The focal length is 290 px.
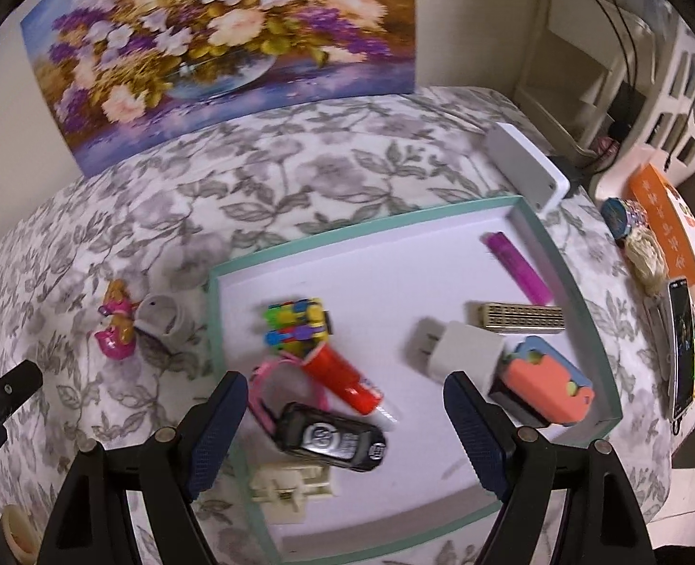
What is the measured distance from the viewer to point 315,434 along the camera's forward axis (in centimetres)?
14.6

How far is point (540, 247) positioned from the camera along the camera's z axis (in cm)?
23.2

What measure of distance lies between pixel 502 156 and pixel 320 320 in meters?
0.280

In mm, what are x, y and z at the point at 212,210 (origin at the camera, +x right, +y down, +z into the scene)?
(-143, -78, 282)

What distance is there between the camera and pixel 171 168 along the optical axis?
322mm

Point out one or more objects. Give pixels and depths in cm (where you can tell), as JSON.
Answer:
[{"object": "phone", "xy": [682, 345]}, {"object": "red tube", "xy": [345, 375], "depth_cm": 16.9}, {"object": "orange-blue toy", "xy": [545, 379], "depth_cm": 14.6}, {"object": "white smartwatch", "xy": [161, 317], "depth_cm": 23.0}, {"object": "colourful block toy", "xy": [296, 325], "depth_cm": 18.6}, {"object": "flower painting", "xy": [230, 49]}]

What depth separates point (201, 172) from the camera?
0.311 meters

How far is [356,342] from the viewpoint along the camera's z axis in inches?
8.38

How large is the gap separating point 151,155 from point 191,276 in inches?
10.50

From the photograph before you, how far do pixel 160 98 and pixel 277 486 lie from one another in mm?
483

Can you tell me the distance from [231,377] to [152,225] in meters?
0.272

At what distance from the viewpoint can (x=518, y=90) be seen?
1.371 ft

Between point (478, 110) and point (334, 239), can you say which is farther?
point (478, 110)

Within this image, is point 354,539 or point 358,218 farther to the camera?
point 358,218

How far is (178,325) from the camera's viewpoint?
0.204 meters

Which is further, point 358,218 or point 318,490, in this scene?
point 358,218

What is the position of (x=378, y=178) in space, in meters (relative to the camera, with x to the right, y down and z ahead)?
(0.032, -0.109, 0.291)

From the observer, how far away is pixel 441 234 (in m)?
0.254
